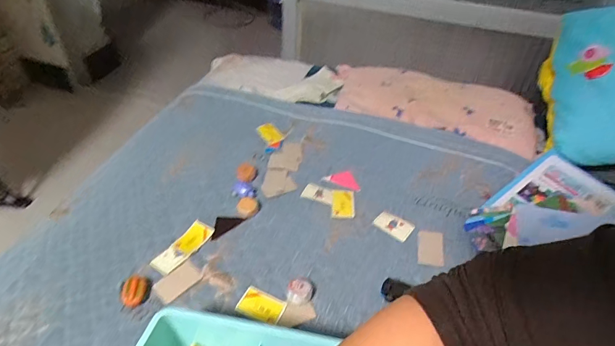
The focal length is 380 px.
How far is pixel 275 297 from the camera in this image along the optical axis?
0.520 m

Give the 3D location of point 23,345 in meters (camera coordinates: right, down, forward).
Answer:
(-0.342, 0.207, 0.461)

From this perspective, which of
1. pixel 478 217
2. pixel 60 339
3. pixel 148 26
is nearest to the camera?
pixel 60 339

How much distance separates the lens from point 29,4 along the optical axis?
5.176ft

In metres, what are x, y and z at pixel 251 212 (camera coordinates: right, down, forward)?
(-0.093, 0.066, 0.626)

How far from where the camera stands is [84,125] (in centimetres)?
186.8

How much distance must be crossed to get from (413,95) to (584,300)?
0.655 metres

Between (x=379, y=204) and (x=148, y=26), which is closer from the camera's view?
(x=379, y=204)

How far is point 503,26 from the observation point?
102.7 centimetres

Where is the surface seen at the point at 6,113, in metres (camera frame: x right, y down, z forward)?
(-1.321, -0.261, 1.686)

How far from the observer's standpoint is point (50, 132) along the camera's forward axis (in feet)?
5.860

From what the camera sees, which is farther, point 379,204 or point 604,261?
point 379,204

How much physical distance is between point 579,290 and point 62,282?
58.7cm

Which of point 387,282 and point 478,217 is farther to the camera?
point 478,217

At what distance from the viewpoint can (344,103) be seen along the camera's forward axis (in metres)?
0.861

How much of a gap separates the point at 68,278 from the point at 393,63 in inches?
45.31

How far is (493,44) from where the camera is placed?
1122 millimetres

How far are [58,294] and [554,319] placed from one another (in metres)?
0.563

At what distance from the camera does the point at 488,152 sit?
0.721 metres

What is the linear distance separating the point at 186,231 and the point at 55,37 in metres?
1.578

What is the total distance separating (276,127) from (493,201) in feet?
1.437

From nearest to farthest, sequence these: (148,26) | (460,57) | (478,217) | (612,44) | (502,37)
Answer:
(478,217) → (612,44) → (502,37) → (460,57) → (148,26)

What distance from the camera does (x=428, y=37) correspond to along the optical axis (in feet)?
3.826
